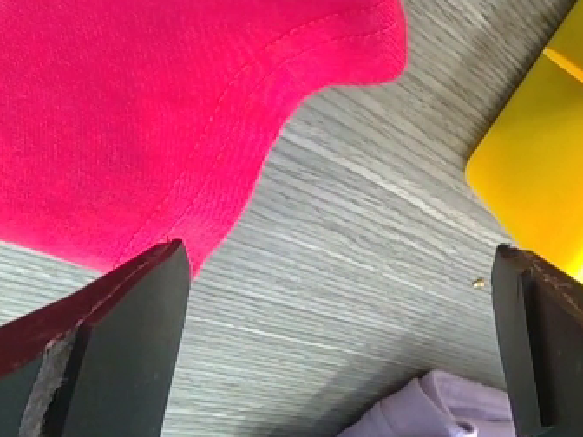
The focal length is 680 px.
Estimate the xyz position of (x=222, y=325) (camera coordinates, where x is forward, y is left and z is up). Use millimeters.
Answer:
(219, 21, -33)

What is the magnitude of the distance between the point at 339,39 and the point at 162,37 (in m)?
0.039

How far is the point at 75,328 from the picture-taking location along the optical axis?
3.84 inches

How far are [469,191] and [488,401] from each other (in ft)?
0.430

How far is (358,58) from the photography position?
15.7 cm

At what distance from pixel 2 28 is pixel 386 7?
0.077 meters

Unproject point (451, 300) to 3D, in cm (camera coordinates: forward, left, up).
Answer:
(26.7, -6.4, -3.3)

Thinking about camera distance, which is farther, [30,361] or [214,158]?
[214,158]

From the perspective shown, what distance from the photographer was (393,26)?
149 millimetres

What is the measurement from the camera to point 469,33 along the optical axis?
18.2 cm

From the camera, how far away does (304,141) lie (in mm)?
183

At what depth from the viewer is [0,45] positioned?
13.5 centimetres

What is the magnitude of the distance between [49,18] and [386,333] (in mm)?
173

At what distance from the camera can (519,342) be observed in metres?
0.131

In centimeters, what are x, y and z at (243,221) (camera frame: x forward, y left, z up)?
(19.3, 1.3, 0.0)

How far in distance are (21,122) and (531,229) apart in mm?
131

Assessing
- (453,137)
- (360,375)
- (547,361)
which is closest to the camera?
(547,361)

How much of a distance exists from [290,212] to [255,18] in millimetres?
67

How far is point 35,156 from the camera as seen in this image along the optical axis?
152 millimetres

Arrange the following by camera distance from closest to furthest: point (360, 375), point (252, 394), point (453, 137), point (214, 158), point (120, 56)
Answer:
point (120, 56), point (214, 158), point (453, 137), point (252, 394), point (360, 375)

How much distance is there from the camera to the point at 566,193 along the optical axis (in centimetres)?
17.5

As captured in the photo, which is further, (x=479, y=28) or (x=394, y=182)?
(x=394, y=182)

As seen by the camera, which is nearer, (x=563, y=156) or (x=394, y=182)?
(x=563, y=156)
